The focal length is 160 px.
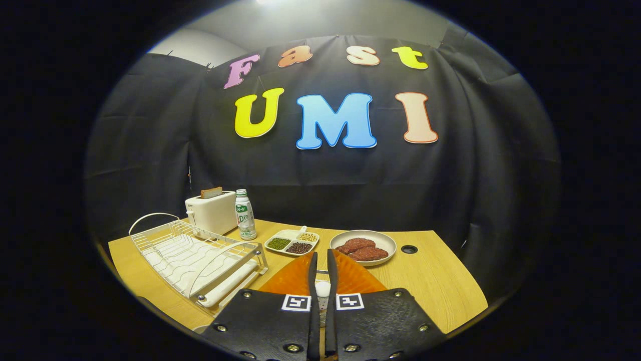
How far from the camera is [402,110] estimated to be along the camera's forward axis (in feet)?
1.940

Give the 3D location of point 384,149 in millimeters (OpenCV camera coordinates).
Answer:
(245, -180, 631)

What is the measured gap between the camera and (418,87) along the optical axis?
551 millimetres

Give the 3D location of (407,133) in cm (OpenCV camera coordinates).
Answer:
(35.1, -26.1, 60.3)

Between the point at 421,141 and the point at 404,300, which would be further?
the point at 421,141

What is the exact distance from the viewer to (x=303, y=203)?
2.339ft

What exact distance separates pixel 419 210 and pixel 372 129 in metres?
0.450

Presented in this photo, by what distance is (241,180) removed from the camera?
29.51 inches

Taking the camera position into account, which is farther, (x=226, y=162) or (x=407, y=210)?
(x=226, y=162)

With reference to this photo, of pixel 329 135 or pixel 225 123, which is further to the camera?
pixel 225 123

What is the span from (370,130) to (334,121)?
15.9 centimetres

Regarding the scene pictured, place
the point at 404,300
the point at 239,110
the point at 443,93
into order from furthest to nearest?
the point at 239,110 → the point at 443,93 → the point at 404,300

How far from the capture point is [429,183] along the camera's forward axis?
0.610 m

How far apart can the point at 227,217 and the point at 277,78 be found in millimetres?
813

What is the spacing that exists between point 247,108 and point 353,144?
59.4 centimetres

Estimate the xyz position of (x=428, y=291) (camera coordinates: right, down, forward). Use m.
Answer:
(0.223, 0.257, 0.224)

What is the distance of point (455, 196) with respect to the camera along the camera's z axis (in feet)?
1.908

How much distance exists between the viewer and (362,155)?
0.650m

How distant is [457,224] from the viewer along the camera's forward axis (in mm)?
585

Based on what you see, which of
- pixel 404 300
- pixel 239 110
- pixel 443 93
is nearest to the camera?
pixel 404 300

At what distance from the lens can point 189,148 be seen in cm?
78.2

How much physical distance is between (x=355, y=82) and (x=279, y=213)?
0.798m

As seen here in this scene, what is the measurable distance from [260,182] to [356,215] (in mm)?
470
